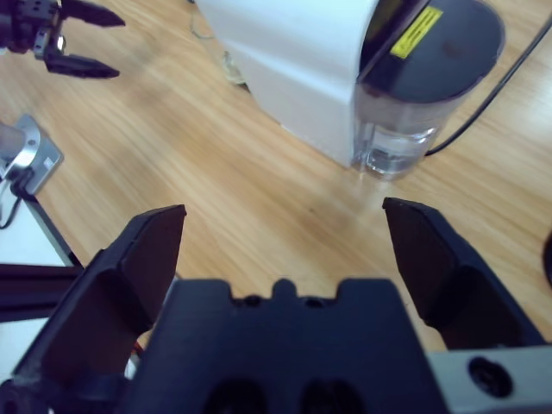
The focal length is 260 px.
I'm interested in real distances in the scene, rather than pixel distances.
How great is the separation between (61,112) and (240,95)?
400 mm

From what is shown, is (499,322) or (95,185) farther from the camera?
(95,185)

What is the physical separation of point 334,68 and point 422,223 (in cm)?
15.7

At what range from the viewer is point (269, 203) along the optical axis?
36.4 cm

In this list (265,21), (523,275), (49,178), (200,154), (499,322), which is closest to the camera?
(499,322)

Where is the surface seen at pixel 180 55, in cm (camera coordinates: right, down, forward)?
(-18.8, -30.1, 46.8)

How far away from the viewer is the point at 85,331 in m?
0.06

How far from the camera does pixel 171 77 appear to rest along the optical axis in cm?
46.2

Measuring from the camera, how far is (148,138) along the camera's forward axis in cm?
44.4

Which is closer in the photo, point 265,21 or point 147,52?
point 265,21

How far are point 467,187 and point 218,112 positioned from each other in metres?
0.37

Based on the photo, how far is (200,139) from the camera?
417 millimetres

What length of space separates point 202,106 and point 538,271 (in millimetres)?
508

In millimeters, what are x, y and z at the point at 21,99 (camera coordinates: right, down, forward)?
(-603, -276, 566)

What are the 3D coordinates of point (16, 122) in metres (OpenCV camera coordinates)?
(-0.581, -0.212, 0.536)

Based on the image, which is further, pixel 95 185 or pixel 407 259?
pixel 95 185

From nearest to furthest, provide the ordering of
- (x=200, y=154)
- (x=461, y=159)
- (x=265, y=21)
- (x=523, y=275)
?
(x=265, y=21) < (x=523, y=275) < (x=461, y=159) < (x=200, y=154)

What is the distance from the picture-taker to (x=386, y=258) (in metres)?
0.31

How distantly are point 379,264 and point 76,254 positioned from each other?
480 mm

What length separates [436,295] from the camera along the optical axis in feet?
0.26

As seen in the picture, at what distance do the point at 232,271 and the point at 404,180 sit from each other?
25.7cm

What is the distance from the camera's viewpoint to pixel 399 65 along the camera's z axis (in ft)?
0.60

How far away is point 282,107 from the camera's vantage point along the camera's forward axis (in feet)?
1.06
